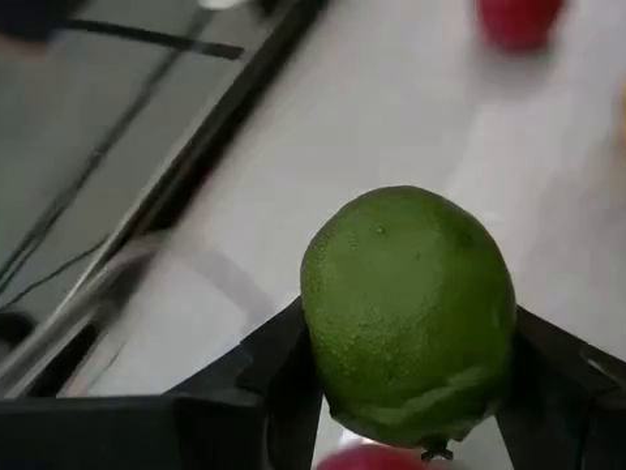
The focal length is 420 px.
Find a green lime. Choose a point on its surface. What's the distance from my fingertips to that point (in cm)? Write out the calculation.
Where the fingertips would meet: at (401, 312), depth: about 11.0 cm
Green lime: at (407, 307), depth: about 7.5 cm
Forward = object depth - fingertip depth = 7.5 - 11.0 = -3.5 cm
Right of the fingertips: about -0.2 cm
Down from the fingertips: about -0.7 cm
Straight-line distance = sqrt(forward^2 + right^2 + down^2) = sqrt((-3.5)^2 + (-0.2)^2 + (-0.7)^2) = 3.6 cm
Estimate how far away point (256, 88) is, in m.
0.350
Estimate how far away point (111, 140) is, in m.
1.667
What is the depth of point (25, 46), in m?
2.112
